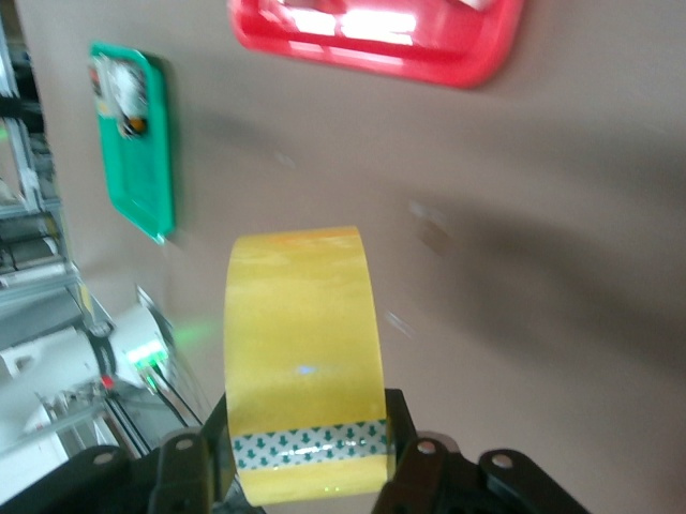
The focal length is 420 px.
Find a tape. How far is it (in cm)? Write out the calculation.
Location: (308, 427)
Endpoints: (226, 374), (380, 356)
Apparent size = sqrt((380 - 226)^2 + (374 - 356)^2) = 155 px
True size: about 4.7 cm
Depth = focal length * true size / apparent size = 420 * 4.7 / 155 = 12.7 cm
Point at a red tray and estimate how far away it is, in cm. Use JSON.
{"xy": [442, 42], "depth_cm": 33.0}
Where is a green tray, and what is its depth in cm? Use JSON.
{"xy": [136, 161], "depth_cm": 83.3}
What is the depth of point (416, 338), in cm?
44.1
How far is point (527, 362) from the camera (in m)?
0.357
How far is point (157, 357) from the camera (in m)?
0.988
